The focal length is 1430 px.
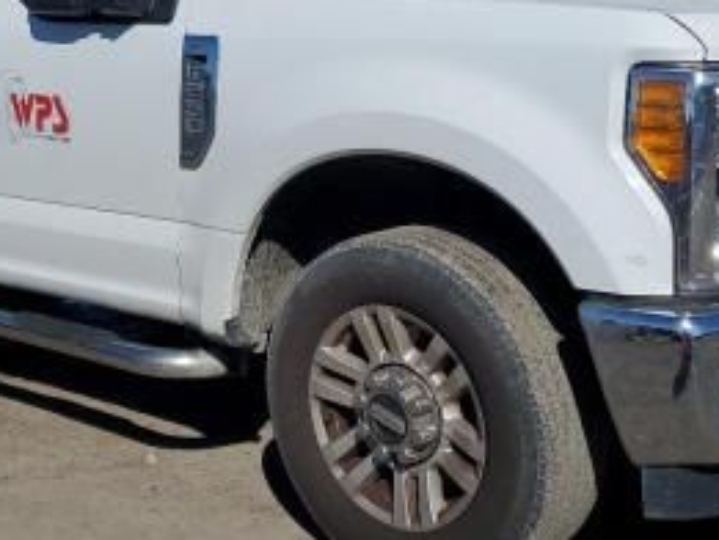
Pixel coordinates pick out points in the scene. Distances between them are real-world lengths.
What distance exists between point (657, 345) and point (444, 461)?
703 millimetres

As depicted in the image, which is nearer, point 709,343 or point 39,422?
point 709,343

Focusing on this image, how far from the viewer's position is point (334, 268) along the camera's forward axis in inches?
143

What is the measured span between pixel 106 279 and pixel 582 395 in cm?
159

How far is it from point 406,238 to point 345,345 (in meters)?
0.33

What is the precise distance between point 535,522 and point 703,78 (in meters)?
1.07

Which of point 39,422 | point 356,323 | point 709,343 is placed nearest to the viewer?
point 709,343

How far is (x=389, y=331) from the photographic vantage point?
357cm

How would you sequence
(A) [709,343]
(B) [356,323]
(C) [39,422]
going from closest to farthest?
(A) [709,343] < (B) [356,323] < (C) [39,422]

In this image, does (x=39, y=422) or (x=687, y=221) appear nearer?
(x=687, y=221)

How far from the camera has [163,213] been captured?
4.08m

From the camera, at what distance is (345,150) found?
11.7 ft

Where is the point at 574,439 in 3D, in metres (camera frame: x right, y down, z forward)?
(0.49, 0.39, 3.33)

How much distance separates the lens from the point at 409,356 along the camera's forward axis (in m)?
3.53

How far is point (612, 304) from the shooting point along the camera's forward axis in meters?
3.13

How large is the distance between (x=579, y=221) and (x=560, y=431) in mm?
500

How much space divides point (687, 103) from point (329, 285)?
106cm

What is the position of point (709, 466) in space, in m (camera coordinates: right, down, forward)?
(0.76, 0.43, 3.19)

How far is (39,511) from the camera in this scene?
4.22 meters

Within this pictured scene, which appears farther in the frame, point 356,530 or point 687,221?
point 356,530

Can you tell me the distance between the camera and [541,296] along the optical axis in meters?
3.57

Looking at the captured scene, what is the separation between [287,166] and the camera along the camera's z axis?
372 cm

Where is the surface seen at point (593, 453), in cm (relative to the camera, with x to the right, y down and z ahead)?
(55, 43, 343)
